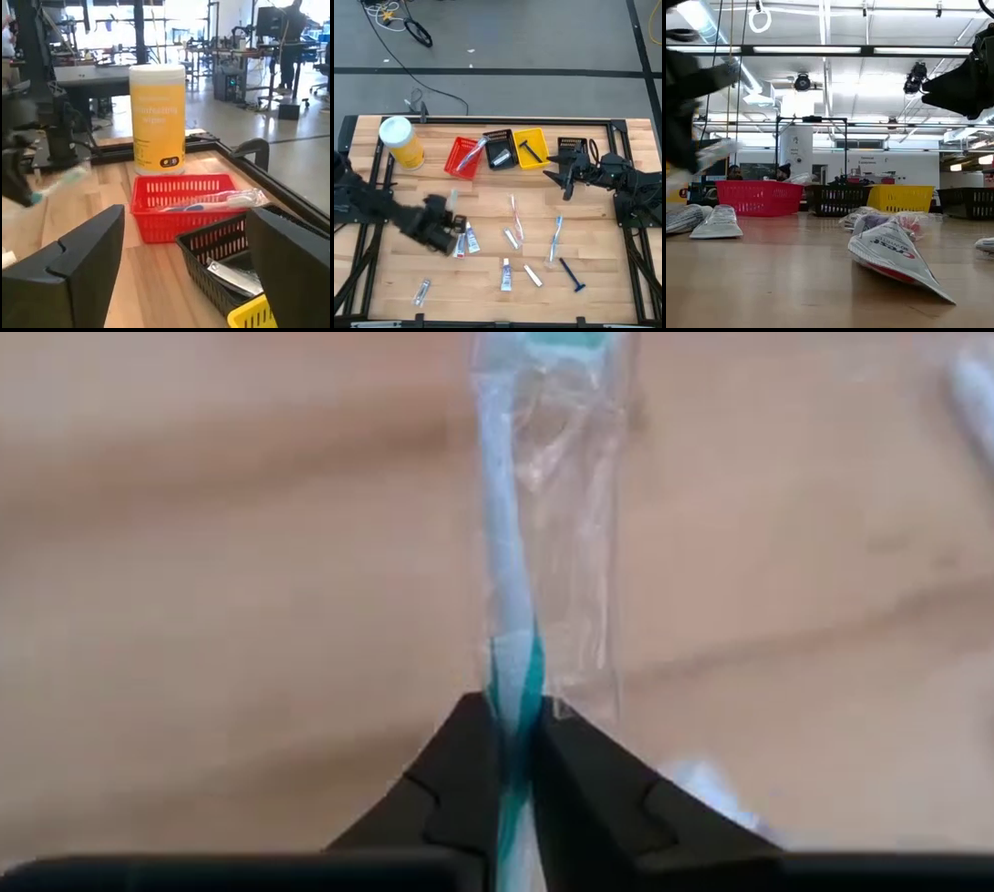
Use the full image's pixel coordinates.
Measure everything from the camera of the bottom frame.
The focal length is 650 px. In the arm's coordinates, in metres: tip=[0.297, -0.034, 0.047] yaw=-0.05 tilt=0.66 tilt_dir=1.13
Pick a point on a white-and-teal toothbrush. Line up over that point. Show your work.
White-and-teal toothbrush: pixel (503, 506)
Where the gripper would land: (433, 749)
Gap right in the image ≈ 0.019 m
Gap up in the image ≈ 0.066 m
Image right, in the arm's axes = (cos(yaw), sin(yaw)) = (cos(-0.05), sin(-0.05)) = (0.999, -0.050)
Image up, in the arm's axes = (-sin(yaw), cos(yaw)) = (0.050, 0.999)
Move = gap right × image right + gap up × image up = 0.019 × (0.999, -0.050) + 0.066 × (0.050, 0.999) = (0.022, 0.065) m
New position = tip + move = (0.297, -0.034) + (0.022, 0.065) = (0.319, 0.031) m
Distance to move = √(0.022² + 0.065²) = 0.069 m
Already lined up (within 0.02 m)? 0.069 ≥ 0.02, so no
